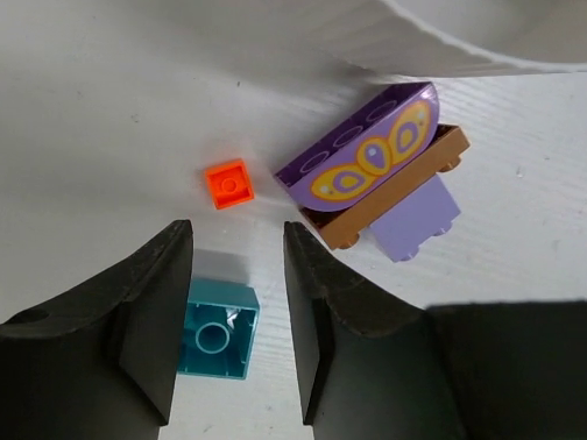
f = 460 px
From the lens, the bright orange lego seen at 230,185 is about 183 mm away.
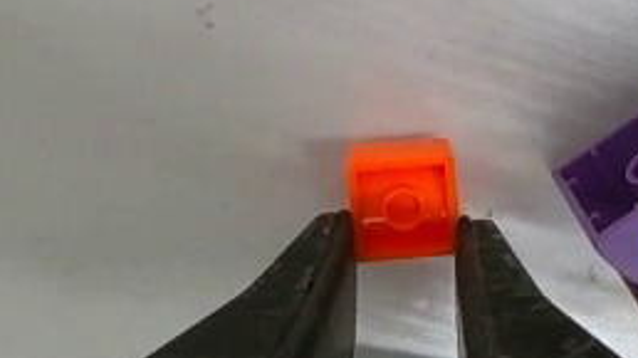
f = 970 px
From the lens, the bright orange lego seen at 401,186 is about 149 mm away.
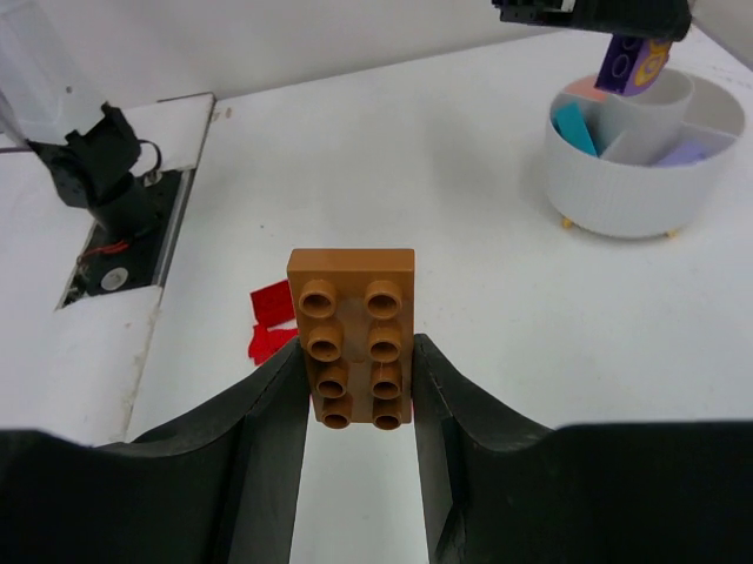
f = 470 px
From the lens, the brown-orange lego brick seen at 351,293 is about 118 mm away.
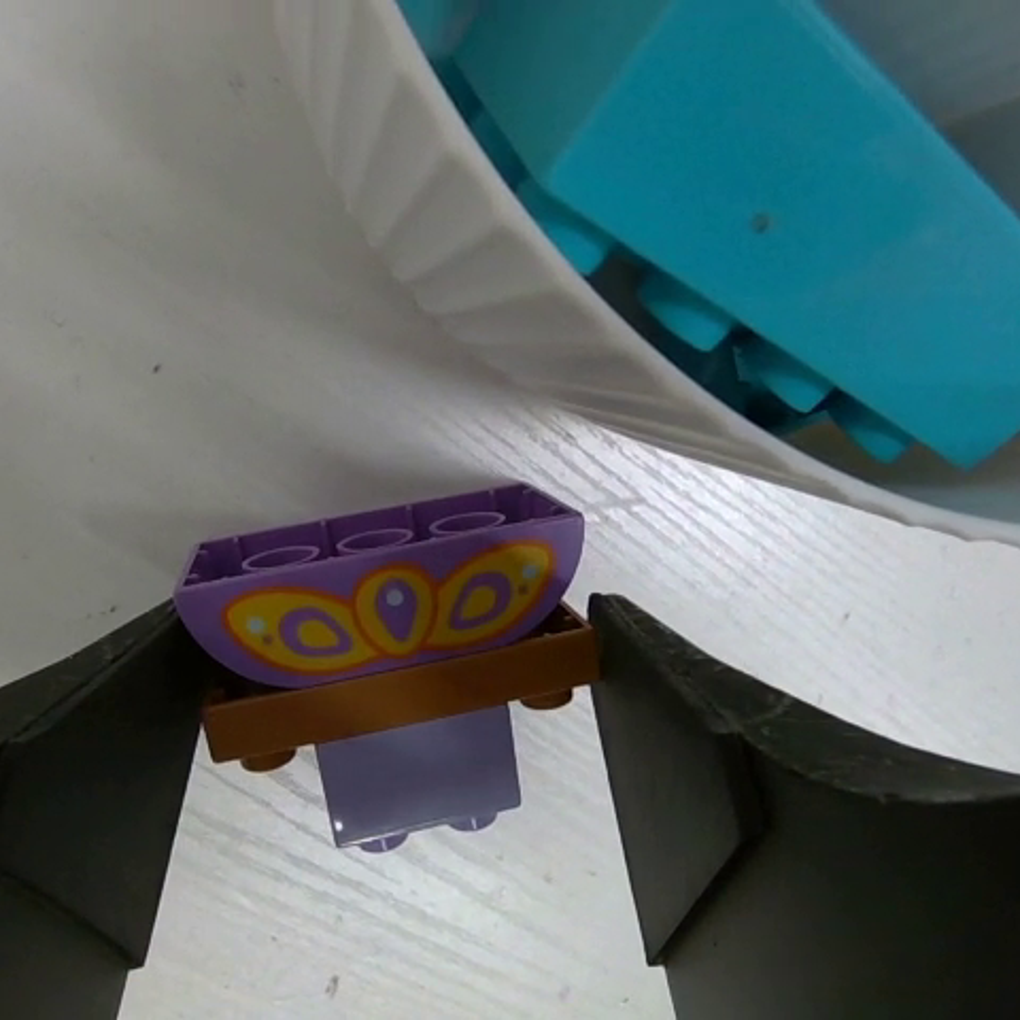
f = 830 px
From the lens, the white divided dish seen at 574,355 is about 74 mm away.
